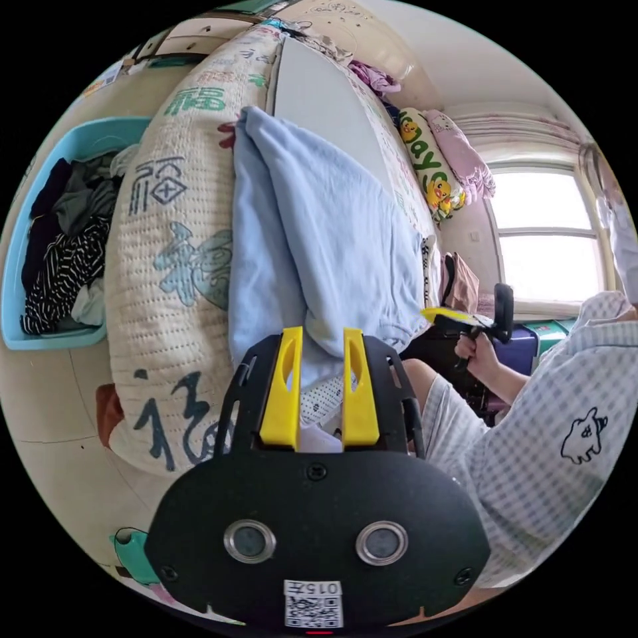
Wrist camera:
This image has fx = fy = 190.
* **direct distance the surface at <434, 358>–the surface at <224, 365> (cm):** 153.0
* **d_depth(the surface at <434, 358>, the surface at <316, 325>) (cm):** 108.7
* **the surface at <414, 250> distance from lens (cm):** 56.0
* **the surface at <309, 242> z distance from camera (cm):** 20.3
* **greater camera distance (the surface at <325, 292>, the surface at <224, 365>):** surface at <325, 292>
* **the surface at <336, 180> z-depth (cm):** 24.5
